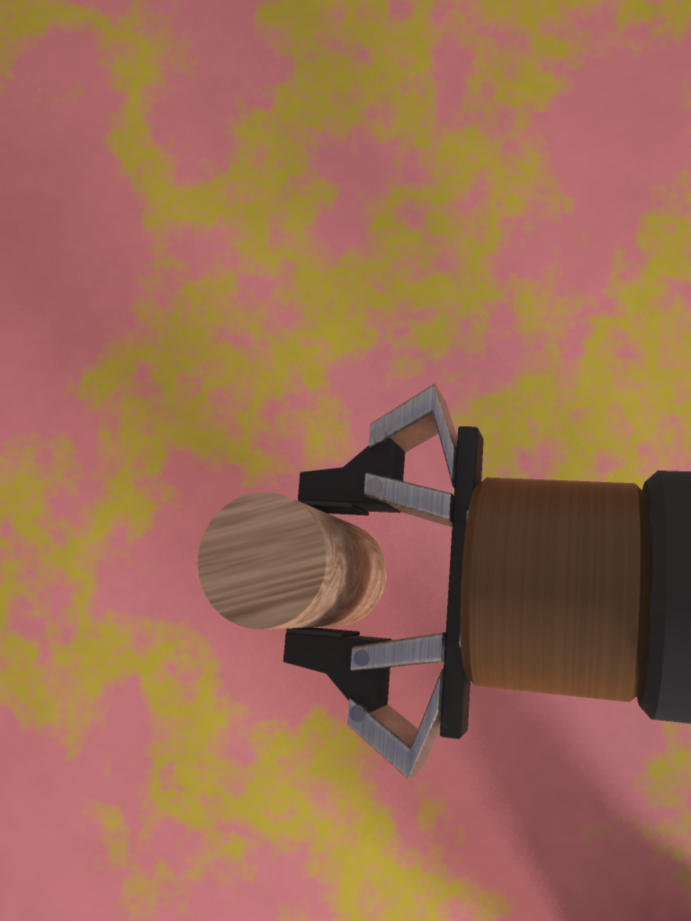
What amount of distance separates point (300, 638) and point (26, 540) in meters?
0.333

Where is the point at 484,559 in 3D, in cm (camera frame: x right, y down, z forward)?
(3.6, 2.6, 21.7)

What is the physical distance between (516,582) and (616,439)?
1.078 ft

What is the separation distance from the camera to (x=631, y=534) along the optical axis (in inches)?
8.33

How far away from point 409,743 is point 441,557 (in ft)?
0.938

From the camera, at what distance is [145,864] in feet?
1.681

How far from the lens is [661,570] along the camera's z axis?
203mm

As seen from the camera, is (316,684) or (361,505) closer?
(361,505)

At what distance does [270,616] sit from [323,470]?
0.051 m

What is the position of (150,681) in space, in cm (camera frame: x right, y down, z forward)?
(-11.9, 13.5, 51.7)

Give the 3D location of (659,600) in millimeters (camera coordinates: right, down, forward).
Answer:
(75, 34, 202)

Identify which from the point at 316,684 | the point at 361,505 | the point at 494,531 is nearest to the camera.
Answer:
the point at 494,531

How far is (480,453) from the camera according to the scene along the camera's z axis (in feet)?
0.826

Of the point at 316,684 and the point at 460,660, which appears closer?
the point at 460,660

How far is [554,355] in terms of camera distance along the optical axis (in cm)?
51.8

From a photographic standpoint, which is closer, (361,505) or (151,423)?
(361,505)

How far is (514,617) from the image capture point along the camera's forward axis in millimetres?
214

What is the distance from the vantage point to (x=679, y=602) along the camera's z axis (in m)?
0.200

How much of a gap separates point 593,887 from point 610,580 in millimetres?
383

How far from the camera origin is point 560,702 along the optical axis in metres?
0.510

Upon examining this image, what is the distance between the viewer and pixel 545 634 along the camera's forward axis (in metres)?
0.213

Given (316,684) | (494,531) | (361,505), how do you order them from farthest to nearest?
(316,684) → (361,505) → (494,531)

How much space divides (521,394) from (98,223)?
0.285m
